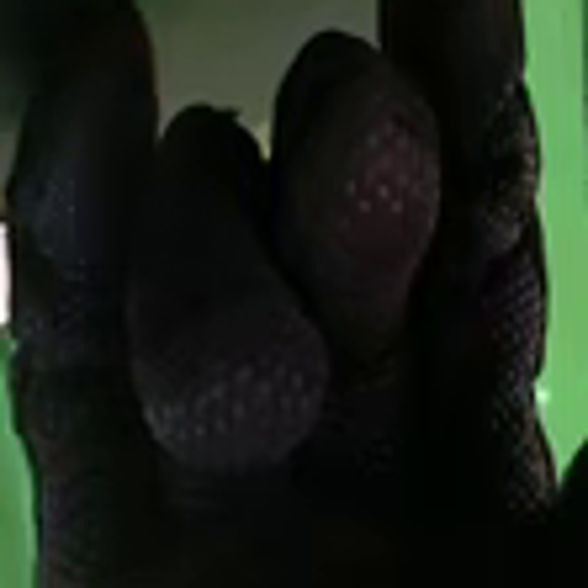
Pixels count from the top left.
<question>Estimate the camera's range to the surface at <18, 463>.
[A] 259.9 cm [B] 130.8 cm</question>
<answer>[B]</answer>
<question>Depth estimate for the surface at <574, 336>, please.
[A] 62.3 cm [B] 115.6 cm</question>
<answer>[B]</answer>
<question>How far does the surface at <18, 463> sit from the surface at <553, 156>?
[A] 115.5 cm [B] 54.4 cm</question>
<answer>[A]</answer>
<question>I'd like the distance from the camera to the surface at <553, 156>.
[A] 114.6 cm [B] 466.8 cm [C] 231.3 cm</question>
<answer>[A]</answer>
